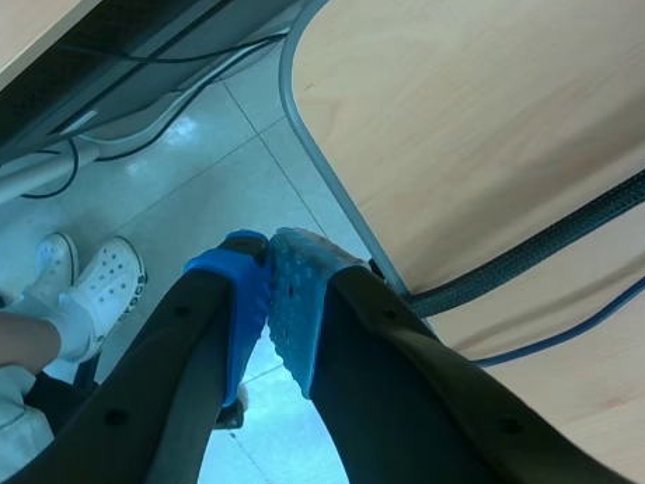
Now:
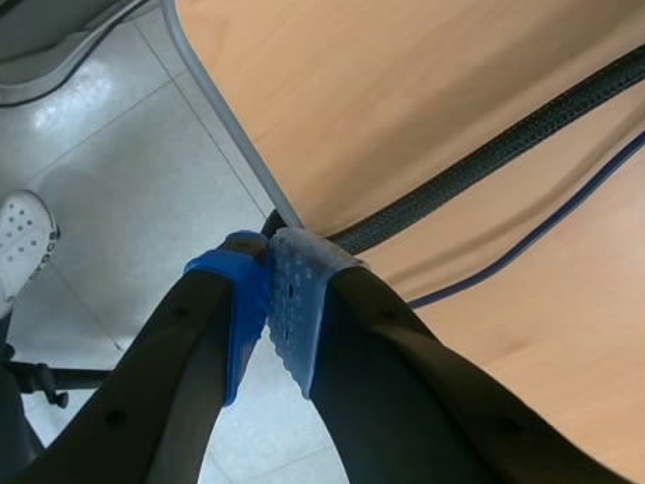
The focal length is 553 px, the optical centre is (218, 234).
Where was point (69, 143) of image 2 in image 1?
[159, 194]
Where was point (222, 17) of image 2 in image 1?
[332, 100]
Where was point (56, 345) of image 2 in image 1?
hidden
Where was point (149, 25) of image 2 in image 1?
[237, 85]
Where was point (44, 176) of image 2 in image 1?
[135, 223]
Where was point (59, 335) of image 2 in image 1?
hidden
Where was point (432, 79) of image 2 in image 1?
[524, 151]
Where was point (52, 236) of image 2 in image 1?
[140, 280]
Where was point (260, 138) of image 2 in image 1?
[364, 202]
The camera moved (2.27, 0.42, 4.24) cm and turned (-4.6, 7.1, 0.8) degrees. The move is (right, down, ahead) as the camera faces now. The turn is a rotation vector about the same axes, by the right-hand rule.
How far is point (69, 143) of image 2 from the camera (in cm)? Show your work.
Same point in image 1: (159, 194)
Lens distortion: small
With the camera's turn undone = (159, 194) rotated by (4.6, -7.1, -0.8) degrees = (87, 149)
Disparity in x = 87 − 69 = 18 px
Pixels from centre = 87 − 218 = -131 px
Depth = (focal length × move right − pixels from centre × move ahead) ÷ disparity = (553 × 2.27 − (-131) × 4.24) ÷ 18 = (1255.31 − (-555.44)) ÷ 18 = 1810.75 ÷ 18 = 100.6 cm
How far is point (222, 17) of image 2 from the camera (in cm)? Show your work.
Same point in image 1: (332, 100)
Lens distortion: small
With the camera's turn undone = (332, 100) rotated by (4.6, -7.1, -0.8) degrees = (262, 54)
Disparity in x = 262 − 222 = 40 px
Pixels from centre = 262 − 218 = 44 px
Depth = (focal length × move right − pixels from centre × move ahead) ÷ disparity = (553 × 2.27 − 44 × 4.24) ÷ 40 = (1255.31 − 186.56) ÷ 40 = 1068.75 ÷ 40 = 26.7 cm
